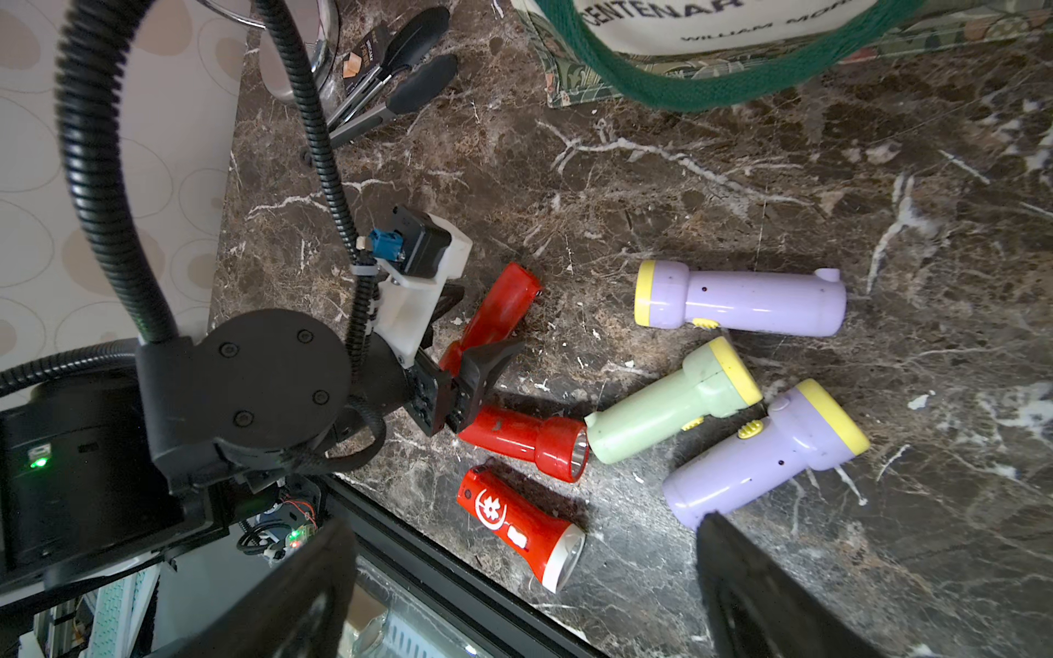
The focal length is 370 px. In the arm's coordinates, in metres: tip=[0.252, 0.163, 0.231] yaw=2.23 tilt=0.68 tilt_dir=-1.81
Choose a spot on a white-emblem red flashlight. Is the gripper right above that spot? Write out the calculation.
White-emblem red flashlight: pixel (515, 527)
Going straight down, the gripper lands at: (645, 416)
Offset right in the image ≈ -0.104 m
Offset up in the image ≈ -0.095 m
Image right, in the arm's axes = (cos(yaw), sin(yaw)) = (cos(2.23), sin(2.23)) = (-0.612, 0.790)
Image up, in the arm's axes = (-sin(yaw), cos(yaw)) = (-0.790, -0.612)
Move = offset right × image right + offset up × image up = -0.104 × (-0.612, 0.790) + (-0.095) × (-0.790, -0.612) = (0.139, -0.024) m
Goal = tip + move = (0.252, 0.163) + (0.139, -0.024) = (0.391, 0.139) m
Distance to move = √(0.139² + (-0.024)²) = 0.141 m
Lined up (within 0.02 m)? 0.141 ≥ 0.02, so no
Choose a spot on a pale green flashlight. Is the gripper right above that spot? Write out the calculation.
Pale green flashlight: pixel (667, 419)
Going straight down, the gripper lands at: (645, 416)
Offset right in the image ≈ 0.015 m
Offset up in the image ≈ 0.000 m
Image right, in the arm's axes = (cos(yaw), sin(yaw)) = (cos(2.23), sin(2.23)) = (-0.612, 0.790)
Image up, in the arm's axes = (-sin(yaw), cos(yaw)) = (-0.790, -0.612)
Move = offset right × image right + offset up × image up = 0.015 × (-0.612, 0.790) + 0.000 × (-0.790, -0.612) = (-0.009, 0.012) m
Goal = tip + move = (0.252, 0.163) + (-0.009, 0.012) = (0.243, 0.175) m
Distance to move = √((-0.009)² + 0.012²) = 0.015 m
Lined up (within 0.02 m)? 0.015 < 0.02, so yes
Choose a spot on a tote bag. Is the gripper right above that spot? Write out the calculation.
Tote bag: pixel (638, 39)
Going straight down, the gripper lands at: (645, 416)
Offset right in the image ≈ 0.012 m
Offset up in the image ≈ 0.189 m
Image right, in the arm's axes = (cos(yaw), sin(yaw)) = (cos(2.23), sin(2.23)) = (-0.612, 0.790)
Image up, in the arm's axes = (-sin(yaw), cos(yaw)) = (-0.790, -0.612)
Move = offset right × image right + offset up × image up = 0.012 × (-0.612, 0.790) + 0.189 × (-0.790, -0.612) = (-0.157, -0.106) m
Goal = tip + move = (0.252, 0.163) + (-0.157, -0.106) = (0.095, 0.057) m
Distance to move = √((-0.157)² + (-0.106)²) = 0.189 m
Lined up (within 0.02 m)? 0.189 ≥ 0.02, so no
